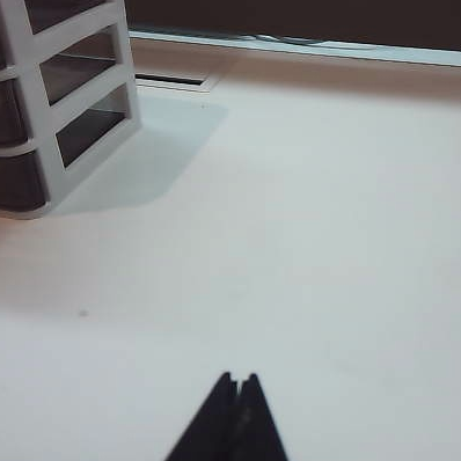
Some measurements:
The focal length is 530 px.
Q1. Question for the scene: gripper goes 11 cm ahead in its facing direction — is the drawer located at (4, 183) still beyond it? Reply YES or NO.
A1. YES.

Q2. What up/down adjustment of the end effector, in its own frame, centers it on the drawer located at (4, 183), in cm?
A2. Down: 10.0 cm.

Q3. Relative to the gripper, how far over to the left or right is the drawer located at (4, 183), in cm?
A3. Left: 18.8 cm.

